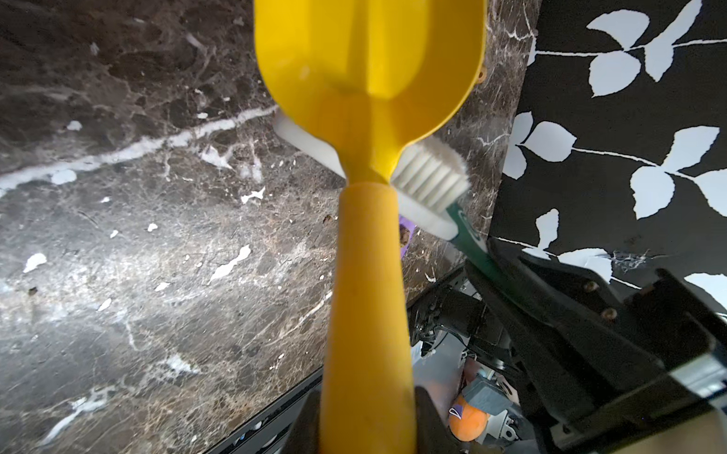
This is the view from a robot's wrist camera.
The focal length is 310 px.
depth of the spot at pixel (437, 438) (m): 0.071
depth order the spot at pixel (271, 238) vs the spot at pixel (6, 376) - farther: spot at pixel (271, 238)
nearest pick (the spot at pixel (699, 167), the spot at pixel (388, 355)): spot at pixel (388, 355)
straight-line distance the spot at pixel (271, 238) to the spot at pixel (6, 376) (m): 0.139
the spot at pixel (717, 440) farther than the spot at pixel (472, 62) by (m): 0.028
